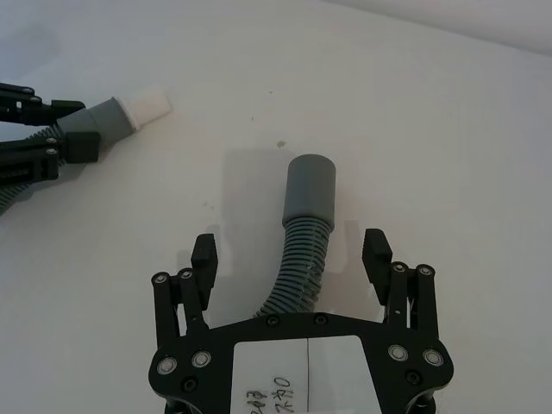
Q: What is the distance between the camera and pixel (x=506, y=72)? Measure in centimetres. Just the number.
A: 22.6
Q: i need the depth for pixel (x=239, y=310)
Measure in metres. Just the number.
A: 0.165
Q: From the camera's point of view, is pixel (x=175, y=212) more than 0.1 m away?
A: Yes
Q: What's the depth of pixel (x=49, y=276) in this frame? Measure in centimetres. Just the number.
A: 17.4
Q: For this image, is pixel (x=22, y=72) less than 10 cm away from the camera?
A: No
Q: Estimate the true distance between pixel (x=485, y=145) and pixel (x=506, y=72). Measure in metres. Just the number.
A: 0.065
